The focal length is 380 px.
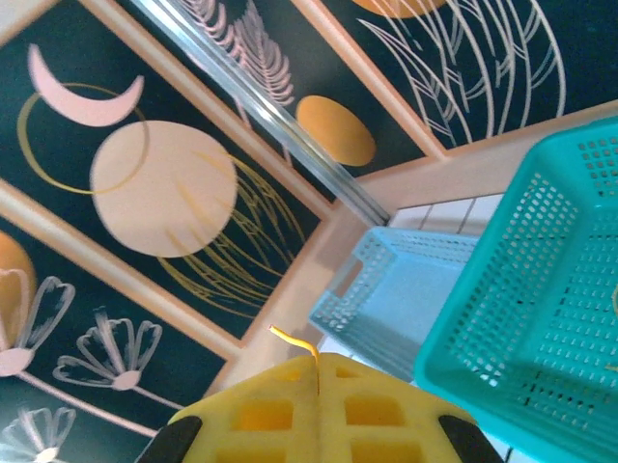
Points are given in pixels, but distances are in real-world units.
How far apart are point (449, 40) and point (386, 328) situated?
0.422 metres

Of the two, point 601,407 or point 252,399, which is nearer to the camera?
point 252,399

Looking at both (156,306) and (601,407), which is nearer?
(601,407)

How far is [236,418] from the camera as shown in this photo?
0.222 ft

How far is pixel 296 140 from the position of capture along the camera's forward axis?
2.626 ft

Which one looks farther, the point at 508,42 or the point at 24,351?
the point at 24,351

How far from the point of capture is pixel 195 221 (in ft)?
2.356

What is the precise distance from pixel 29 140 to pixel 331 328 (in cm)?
57.7

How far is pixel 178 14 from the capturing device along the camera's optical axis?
68.6cm

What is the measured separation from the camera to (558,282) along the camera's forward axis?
44.1cm

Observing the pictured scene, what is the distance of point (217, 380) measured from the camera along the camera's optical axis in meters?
0.722

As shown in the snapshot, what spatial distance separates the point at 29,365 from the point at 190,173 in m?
0.404

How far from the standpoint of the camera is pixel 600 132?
41.3 cm

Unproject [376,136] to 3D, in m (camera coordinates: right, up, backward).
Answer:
(0.122, 0.179, -0.688)

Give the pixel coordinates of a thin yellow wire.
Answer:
[293,341]

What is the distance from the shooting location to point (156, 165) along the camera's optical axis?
2.262 feet

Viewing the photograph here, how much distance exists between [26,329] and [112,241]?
0.181m

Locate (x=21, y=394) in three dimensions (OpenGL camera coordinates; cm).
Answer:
(-44.1, -24.4, -58.1)
